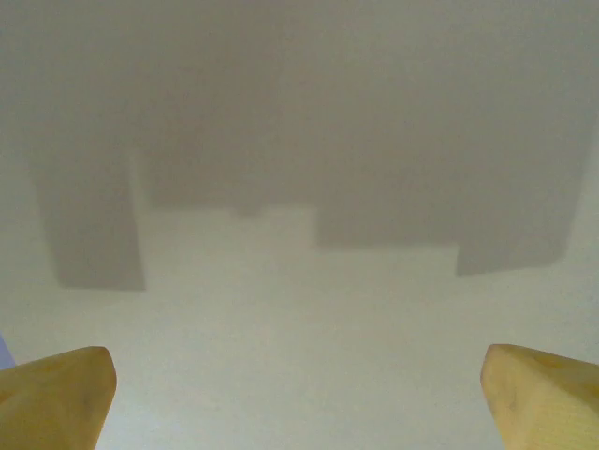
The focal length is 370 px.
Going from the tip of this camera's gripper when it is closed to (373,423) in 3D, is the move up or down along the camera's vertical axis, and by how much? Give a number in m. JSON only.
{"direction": "down", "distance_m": 0.038}

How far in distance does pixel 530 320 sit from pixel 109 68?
0.149 m

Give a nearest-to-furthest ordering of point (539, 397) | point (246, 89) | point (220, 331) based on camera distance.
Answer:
point (539, 397) < point (246, 89) < point (220, 331)

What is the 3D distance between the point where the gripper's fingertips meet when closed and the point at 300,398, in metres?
0.046

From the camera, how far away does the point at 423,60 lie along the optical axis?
95mm

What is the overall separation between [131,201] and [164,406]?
76 mm

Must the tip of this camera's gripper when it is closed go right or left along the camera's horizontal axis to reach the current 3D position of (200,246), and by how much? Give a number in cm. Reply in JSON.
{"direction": "left", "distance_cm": 2.9}

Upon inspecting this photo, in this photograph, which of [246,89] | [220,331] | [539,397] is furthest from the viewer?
[220,331]

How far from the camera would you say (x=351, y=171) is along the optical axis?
0.342ft

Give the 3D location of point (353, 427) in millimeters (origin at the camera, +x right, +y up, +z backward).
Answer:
(22, -75, -136)

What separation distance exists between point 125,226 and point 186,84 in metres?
0.045

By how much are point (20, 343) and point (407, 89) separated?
14.5cm

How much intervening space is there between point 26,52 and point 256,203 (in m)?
0.070

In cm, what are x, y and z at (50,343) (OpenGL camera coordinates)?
(-8.1, -3.9, -12.1)

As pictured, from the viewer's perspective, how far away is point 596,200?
109 mm

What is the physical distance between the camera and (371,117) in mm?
100

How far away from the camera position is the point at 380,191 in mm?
106

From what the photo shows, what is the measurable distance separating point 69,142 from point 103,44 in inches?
1.09

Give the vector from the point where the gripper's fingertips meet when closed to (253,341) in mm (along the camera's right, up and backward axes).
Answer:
(-14, -3, -29)

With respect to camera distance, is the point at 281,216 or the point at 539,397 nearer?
the point at 539,397

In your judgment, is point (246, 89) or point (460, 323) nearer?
point (246, 89)

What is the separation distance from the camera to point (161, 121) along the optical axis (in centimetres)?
9.9

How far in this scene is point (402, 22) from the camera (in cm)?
9.2

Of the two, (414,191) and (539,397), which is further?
(414,191)

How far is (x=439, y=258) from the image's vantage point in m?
0.114

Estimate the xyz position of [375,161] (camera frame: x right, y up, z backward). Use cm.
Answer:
(2.3, 1.8, -10.3)

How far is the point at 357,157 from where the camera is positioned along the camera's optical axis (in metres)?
0.103
